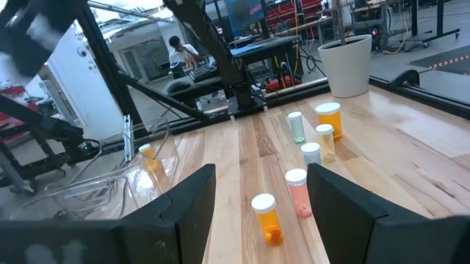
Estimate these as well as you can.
Would the white cap near (263, 202) be too wide for fingers opened to 0.06 meters? Answer yes or no. Answer: No.
The white cap near (263, 202) won't move. To reach it, does the small cap near (309, 149) go up or down in the image? Answer: down
